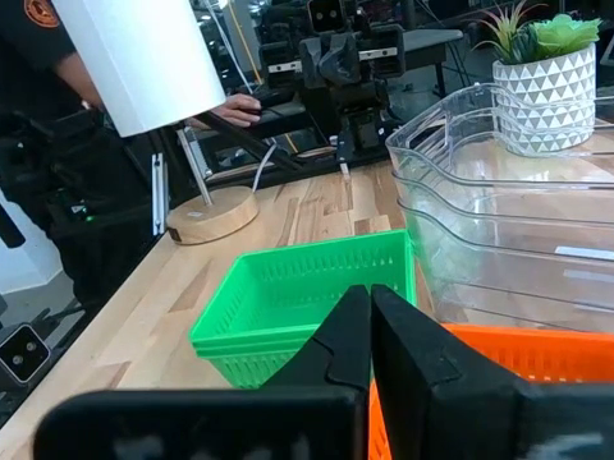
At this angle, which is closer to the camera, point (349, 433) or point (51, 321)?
point (349, 433)

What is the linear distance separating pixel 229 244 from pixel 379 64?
0.323 metres

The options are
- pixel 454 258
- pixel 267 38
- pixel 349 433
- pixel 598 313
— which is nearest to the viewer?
pixel 349 433

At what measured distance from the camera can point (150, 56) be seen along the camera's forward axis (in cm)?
52.1

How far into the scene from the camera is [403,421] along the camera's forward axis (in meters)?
0.072

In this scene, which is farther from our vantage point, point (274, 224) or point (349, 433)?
point (274, 224)

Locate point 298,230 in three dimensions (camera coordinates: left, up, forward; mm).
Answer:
(10, -1, 589)

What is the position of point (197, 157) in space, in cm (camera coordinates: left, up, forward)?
(18.3, 12.2, 70.9)

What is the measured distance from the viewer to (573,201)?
44.8 cm

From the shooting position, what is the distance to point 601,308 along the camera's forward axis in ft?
0.975

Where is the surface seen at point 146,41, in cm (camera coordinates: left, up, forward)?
(19.5, 23.0, 51.4)

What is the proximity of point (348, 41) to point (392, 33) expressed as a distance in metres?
0.062

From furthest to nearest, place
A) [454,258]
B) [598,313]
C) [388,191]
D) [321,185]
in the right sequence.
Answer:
[321,185]
[388,191]
[454,258]
[598,313]

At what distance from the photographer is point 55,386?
1.364 ft

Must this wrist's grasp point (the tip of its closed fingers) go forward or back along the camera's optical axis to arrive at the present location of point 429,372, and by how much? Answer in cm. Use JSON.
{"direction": "back", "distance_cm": 4.7}

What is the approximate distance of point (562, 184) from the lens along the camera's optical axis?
1.558 ft

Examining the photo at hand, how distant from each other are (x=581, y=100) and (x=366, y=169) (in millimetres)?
343

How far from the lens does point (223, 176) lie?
89.4cm

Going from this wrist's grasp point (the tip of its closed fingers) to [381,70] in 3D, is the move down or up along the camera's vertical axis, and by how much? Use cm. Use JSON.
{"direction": "up", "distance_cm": 22.8}

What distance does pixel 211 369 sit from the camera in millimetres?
370

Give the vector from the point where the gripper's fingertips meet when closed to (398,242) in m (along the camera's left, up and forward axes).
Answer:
(-0.062, 0.008, 0.246)

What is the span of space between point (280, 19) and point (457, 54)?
2.674 ft

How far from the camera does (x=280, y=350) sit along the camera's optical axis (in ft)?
0.931

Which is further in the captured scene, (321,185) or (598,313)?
(321,185)

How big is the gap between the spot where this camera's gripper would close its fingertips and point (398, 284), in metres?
0.271

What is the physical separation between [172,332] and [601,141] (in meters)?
0.634

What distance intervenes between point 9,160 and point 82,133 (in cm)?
14.5
